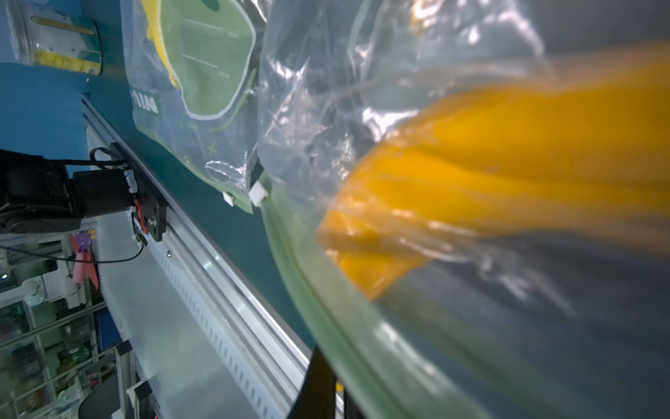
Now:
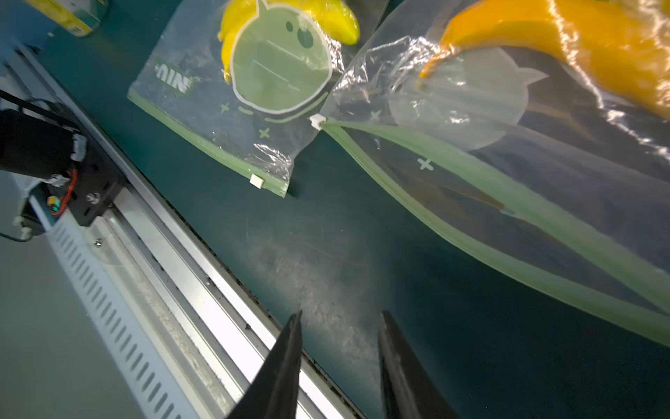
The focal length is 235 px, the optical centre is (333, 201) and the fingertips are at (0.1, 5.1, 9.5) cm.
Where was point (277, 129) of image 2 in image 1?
[221, 138]
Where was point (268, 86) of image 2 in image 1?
[203, 83]
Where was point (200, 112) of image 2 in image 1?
[171, 132]
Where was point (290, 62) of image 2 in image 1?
[213, 38]
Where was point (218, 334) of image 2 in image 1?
[253, 329]
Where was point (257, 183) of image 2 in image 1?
[228, 200]
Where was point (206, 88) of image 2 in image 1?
[166, 103]
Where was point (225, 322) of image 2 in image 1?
[254, 320]
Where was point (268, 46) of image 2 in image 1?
[189, 27]
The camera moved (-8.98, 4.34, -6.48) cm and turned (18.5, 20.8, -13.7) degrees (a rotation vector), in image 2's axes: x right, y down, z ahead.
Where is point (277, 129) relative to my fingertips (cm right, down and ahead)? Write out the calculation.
In image 1: (221, 138)
Lens distortion: small
Without the rotation = (221, 138) rotated by (-18.5, -20.8, 13.7) degrees = (115, 168)
Shift in x = 115 - 277 = -162 px
Pixels from centre = 115 - 333 = -218 px
Depth = (focal length * move right - pixels from centre * move ahead) / shift = (235 * (-8.98) - (-218) * (-6.48)) / (-162) = (-2110.3 - 1412.64) / (-162) = -3522.94 / (-162) = 21.7 cm
Right of the camera ≈ -5.2 cm
Down from the camera ≈ -6.2 cm
From the fingertips = (right, down, depth) - fingertips = (-5.2, -6.2, 21.7) - (0.1, 5.1, 9.5) = (-5.3, -11.3, 12.2) cm
Between the fingers? no
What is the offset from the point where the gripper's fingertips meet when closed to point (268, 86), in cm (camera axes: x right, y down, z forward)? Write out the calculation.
In image 1: (203, 83)
Lens distortion: small
Without the rotation = (203, 83) rotated by (-18.5, -20.8, 13.7) degrees = (122, 107)
Shift in x = 122 - 268 = -146 px
Pixels from centre = 122 - 333 = -211 px
Depth = (focal length * move right - pixels from centre * move ahead) / shift = (235 * (-8.98) - (-211) * (-6.48)) / (-146) = (-2110.3 - 1367.28) / (-146) = -3477.58 / (-146) = 23.8 cm
Right of the camera ≈ -6.5 cm
Down from the camera ≈ -10.8 cm
From the fingertips = (right, down, depth) - fingertips = (-6.5, -10.8, 23.8) - (0.1, 5.1, 9.5) = (-6.6, -15.9, 14.3) cm
Between the fingers? no
